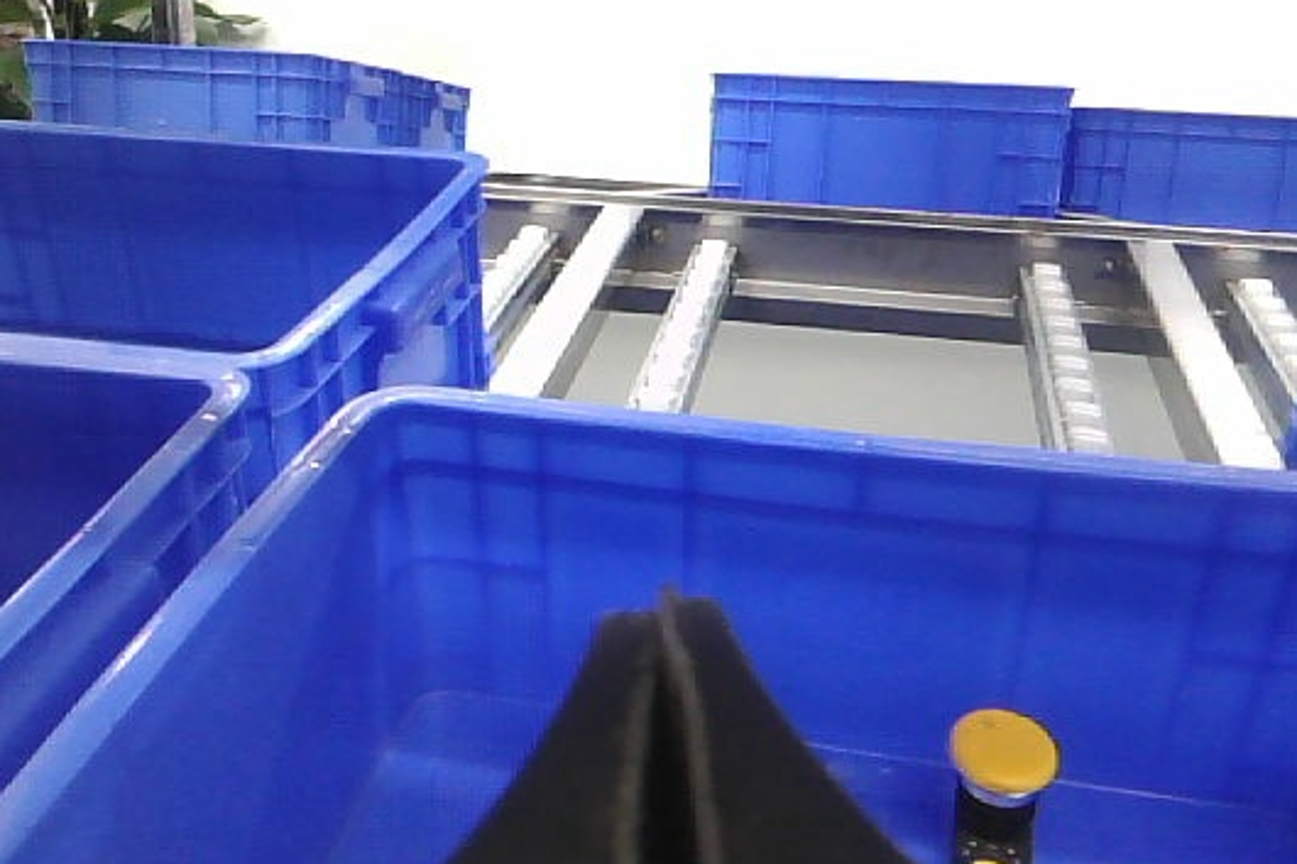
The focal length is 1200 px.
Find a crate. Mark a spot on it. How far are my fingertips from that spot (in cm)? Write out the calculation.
Where the fingertips would meet: pixel (667, 699), depth ≈ 11.7 cm
Crate: pixel (821, 140), depth ≈ 146.3 cm
Forward = object depth - fingertip depth = 146.3 - 11.7 = 134.6 cm
Right of the fingertips ≈ 22.1 cm
Down from the fingertips ≈ -30.8 cm
Straight-line distance = √(forward² + right² + down²) = √(134.6² + 22.1² + (-30.8)²) = 139.8 cm
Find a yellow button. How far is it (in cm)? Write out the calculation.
Pixel: (999, 750)
Opposite edges: (950, 752), (1055, 752)
Apparent size = 1055 - 950 = 105 px
Actual size ≈ 3.8 cm
Depth = focal length · actual size / apparent size = 1200 · 3.8 / 105 = 43.4 cm
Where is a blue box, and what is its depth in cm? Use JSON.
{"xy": [1141, 165], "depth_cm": 169.8}
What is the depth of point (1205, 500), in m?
0.455
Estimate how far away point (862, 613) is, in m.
0.507
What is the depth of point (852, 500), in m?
0.483
